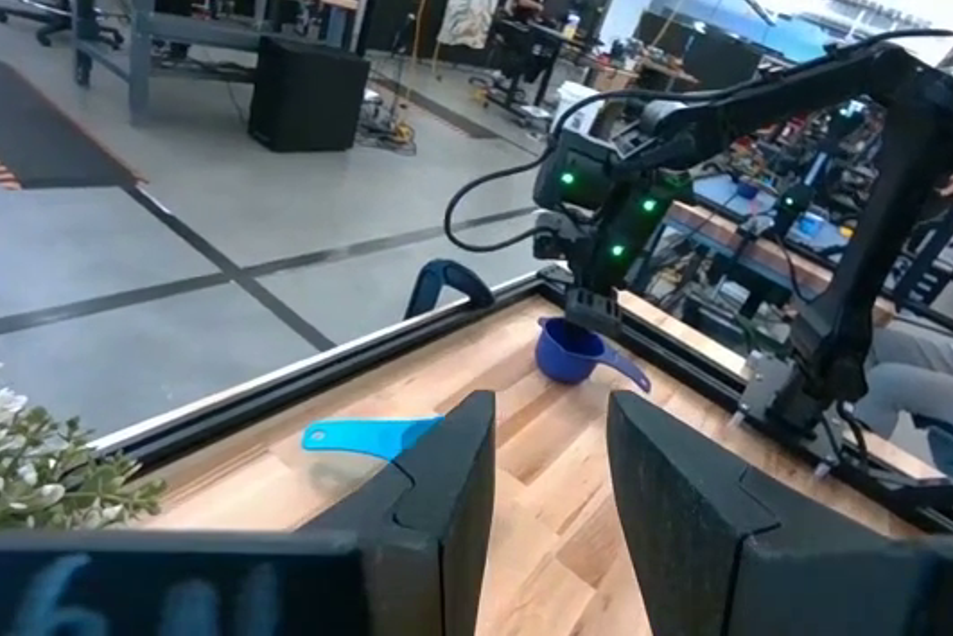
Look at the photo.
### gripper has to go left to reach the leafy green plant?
yep

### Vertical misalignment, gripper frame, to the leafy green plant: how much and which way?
That's 1.2 inches down, gripper frame.

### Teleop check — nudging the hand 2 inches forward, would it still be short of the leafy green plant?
nope

